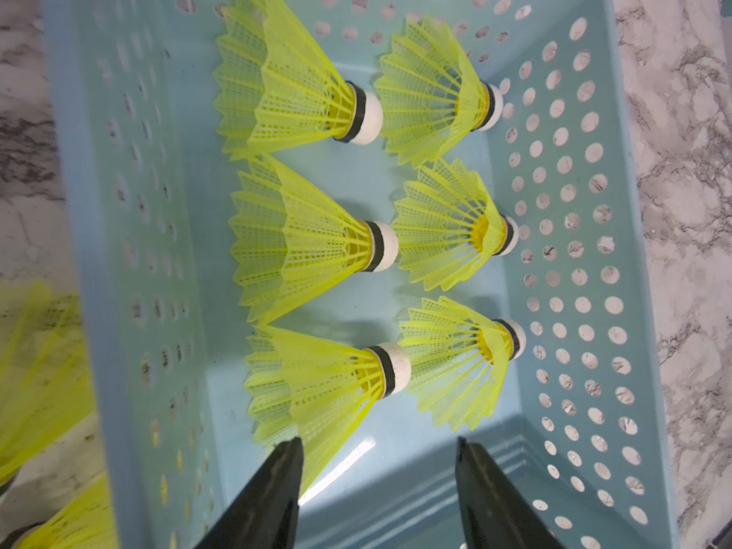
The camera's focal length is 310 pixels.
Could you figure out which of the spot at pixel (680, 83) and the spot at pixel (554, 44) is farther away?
For the spot at pixel (680, 83) versus the spot at pixel (554, 44), the deeper object is the spot at pixel (680, 83).
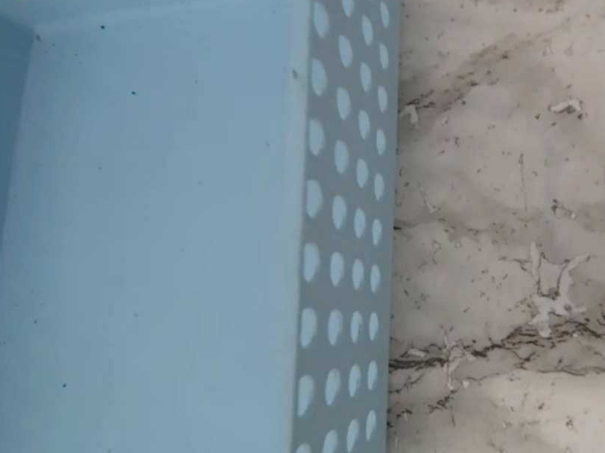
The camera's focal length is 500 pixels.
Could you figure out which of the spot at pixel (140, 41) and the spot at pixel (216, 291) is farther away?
For the spot at pixel (140, 41) versus the spot at pixel (216, 291), the deeper object is the spot at pixel (140, 41).
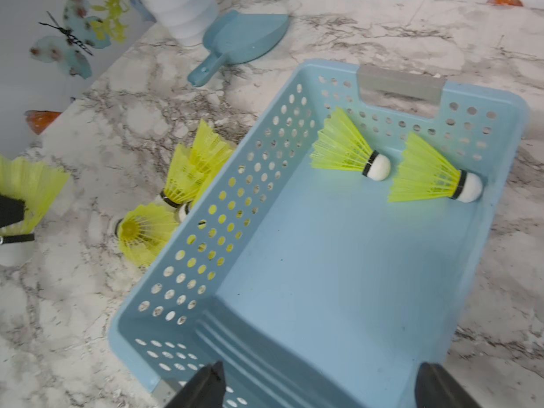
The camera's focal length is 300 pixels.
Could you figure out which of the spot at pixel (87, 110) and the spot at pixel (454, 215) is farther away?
For the spot at pixel (87, 110) versus the spot at pixel (454, 215), the deeper object is the spot at pixel (87, 110).
